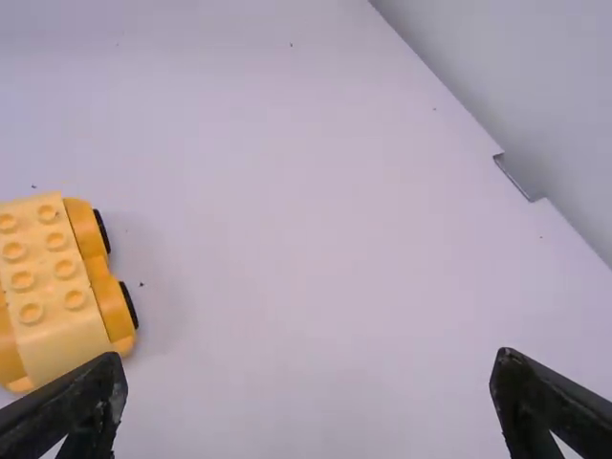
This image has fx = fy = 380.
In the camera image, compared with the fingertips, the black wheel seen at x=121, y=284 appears higher.
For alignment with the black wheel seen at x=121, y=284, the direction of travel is left.
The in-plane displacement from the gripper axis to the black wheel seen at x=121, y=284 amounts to 94 millimetres to the left and 32 millimetres down.
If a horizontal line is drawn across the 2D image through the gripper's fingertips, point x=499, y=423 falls below it.
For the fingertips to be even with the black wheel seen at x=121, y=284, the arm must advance 87 millimetres.
